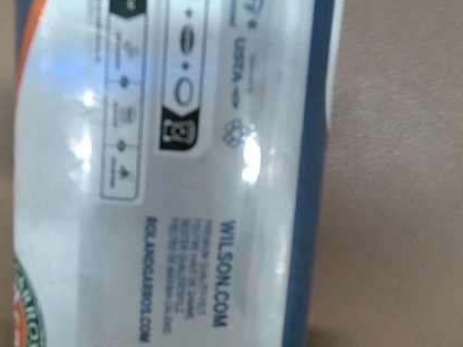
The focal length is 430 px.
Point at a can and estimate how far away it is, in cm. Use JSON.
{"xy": [167, 237], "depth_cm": 7.6}
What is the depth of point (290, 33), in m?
0.074
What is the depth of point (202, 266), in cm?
7.8
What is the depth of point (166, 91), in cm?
7.2
